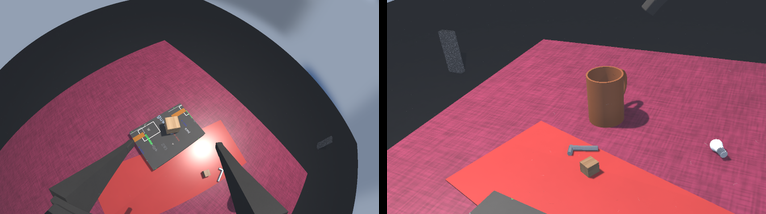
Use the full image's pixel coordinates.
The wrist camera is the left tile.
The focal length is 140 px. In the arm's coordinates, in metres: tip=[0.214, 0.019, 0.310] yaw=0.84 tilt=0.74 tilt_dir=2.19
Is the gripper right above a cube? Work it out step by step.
Cube: pixel (172, 124)
Where the gripper would land if lowered vertically: (164, 169)
Error right in the picture ≈ 0.012 m
Error up in the picture ≈ 0.137 m
Picture right, in the arm's axes = (cos(yaw), sin(yaw)) = (cos(0.84), sin(0.84)) = (0.667, 0.745)
Picture up, in the arm's axes = (-sin(yaw), cos(yaw)) = (-0.745, 0.667)
Move = error right × picture right + error up × picture up = 0.012 × (0.667, 0.745) + 0.137 × (-0.745, 0.667) = (-0.094, 0.100) m
Target = tip + move = (0.214, 0.019) + (-0.094, 0.100) = (0.120, 0.119) m
Length of the move = √((-0.094)² + 0.100²) = 0.137 m
Lined up (within 0.02 m)? 0.137 ≥ 0.02, so no
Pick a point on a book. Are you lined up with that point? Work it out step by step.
Book: pixel (163, 142)
Where the gripper would land if lowered vertically: (164, 169)
Error right in the picture ≈ -0.011 m
Error up in the picture ≈ 0.087 m
Picture right, in the arm's axes = (cos(yaw), sin(yaw)) = (cos(0.84), sin(0.84)) = (0.667, 0.745)
Picture up, in the arm's axes = (-sin(yaw), cos(yaw)) = (-0.745, 0.667)
Move = error right × picture right + error up × picture up = -0.011 × (0.667, 0.745) + 0.087 × (-0.745, 0.667) = (-0.072, 0.050) m
Target = tip + move = (0.214, 0.019) + (-0.072, 0.050) = (0.142, 0.069) m
Length of the move = √((-0.072)² + 0.050²) = 0.088 m
Lined up (within 0.02 m)? 0.088 ≥ 0.02, so no
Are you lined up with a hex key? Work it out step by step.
Hex key: pixel (220, 174)
Where the gripper would land if lowered vertically: (164, 169)
Error right in the picture ≈ 0.189 m
Error up in the picture ≈ -0.012 m
Picture right, in the arm's axes = (cos(yaw), sin(yaw)) = (cos(0.84), sin(0.84)) = (0.667, 0.745)
Picture up, in the arm's axes = (-sin(yaw), cos(yaw)) = (-0.745, 0.667)
Move = error right × picture right + error up × picture up = 0.189 × (0.667, 0.745) + (-0.012) × (-0.745, 0.667) = (0.135, 0.133) m
Target = tip + move = (0.214, 0.019) + (0.135, 0.133) = (0.349, 0.152) m
Length of the move = √(0.135² + 0.133²) = 0.190 m
Lined up (within 0.02 m)? 0.190 ≥ 0.02, so no
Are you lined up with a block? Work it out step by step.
Block: pixel (206, 173)
Where the gripper would land if lowered vertically: (164, 169)
Error right in the picture ≈ 0.133 m
Error up in the picture ≈ -0.008 m
Picture right, in the arm's axes = (cos(yaw), sin(yaw)) = (cos(0.84), sin(0.84)) = (0.667, 0.745)
Picture up, in the arm's axes = (-sin(yaw), cos(yaw)) = (-0.745, 0.667)
Move = error right × picture right + error up × picture up = 0.133 × (0.667, 0.745) + (-0.008) × (-0.745, 0.667) = (0.095, 0.094) m
Target = tip + move = (0.214, 0.019) + (0.095, 0.094) = (0.309, 0.113) m
Length of the move = √(0.095² + 0.094²) = 0.134 m
Lined up (within 0.02 m)? 0.134 ≥ 0.02, so no
